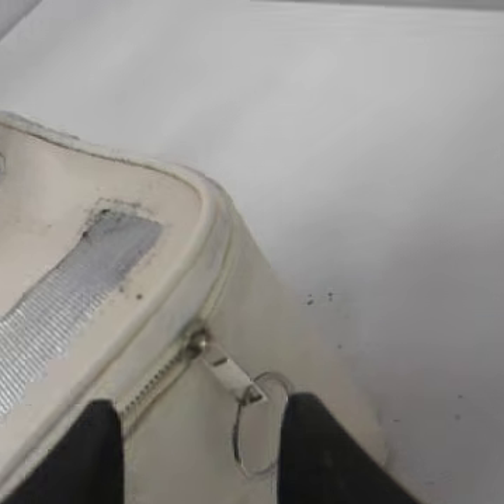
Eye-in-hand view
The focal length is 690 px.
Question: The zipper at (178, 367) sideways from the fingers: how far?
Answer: Left by 0.005 meters.

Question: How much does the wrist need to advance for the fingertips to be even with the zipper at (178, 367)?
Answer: Approximately 0.055 meters.

